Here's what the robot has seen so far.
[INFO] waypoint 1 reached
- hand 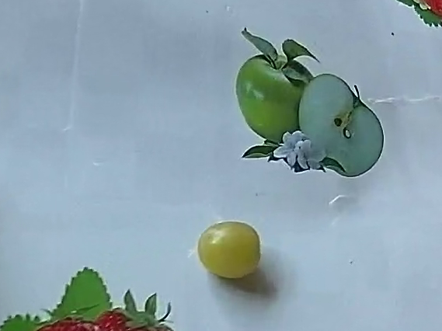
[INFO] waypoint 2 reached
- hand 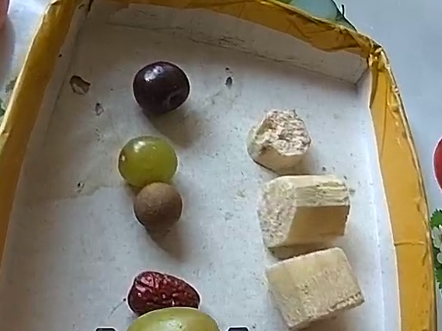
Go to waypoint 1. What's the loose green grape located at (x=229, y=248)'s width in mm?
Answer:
Roughly 27 millimeters.
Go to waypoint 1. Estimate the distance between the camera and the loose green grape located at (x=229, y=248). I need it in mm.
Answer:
I'd say 194 millimeters.
